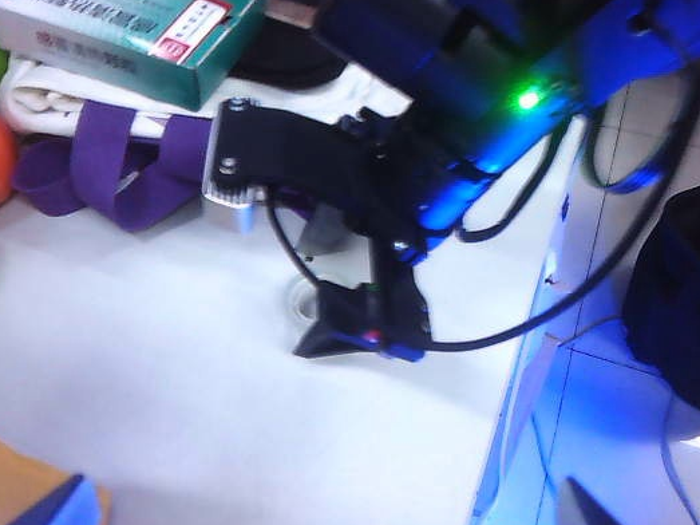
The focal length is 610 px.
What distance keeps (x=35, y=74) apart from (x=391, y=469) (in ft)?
1.116

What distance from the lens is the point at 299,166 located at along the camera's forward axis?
11.27 inches

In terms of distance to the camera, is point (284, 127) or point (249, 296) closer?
point (284, 127)

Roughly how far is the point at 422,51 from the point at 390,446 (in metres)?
0.212

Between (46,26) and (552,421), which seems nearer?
(46,26)

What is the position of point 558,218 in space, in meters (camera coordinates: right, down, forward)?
(0.146, -0.030, 0.417)

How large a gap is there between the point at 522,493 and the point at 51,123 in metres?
0.709

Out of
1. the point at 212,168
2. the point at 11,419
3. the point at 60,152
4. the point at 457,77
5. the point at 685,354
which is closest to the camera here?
the point at 457,77

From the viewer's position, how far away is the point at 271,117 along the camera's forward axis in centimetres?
29.5

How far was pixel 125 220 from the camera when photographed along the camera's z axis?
0.411 meters

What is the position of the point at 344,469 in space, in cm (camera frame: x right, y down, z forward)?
(-0.3, 11.2, 33.5)

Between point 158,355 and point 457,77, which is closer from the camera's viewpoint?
point 457,77

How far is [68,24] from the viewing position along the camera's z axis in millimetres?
384

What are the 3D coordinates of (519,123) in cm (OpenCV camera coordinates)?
(7.0, -5.8, 24.7)

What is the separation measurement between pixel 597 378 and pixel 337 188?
74.1 centimetres

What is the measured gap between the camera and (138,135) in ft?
1.319

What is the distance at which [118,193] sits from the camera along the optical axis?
0.407m

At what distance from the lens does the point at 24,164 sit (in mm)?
428

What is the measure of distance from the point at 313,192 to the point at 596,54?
136 millimetres

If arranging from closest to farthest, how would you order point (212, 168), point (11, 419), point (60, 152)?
point (212, 168), point (11, 419), point (60, 152)

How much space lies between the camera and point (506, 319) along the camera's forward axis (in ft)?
1.231

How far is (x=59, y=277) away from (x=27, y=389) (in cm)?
7.7

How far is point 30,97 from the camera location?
1.340 feet
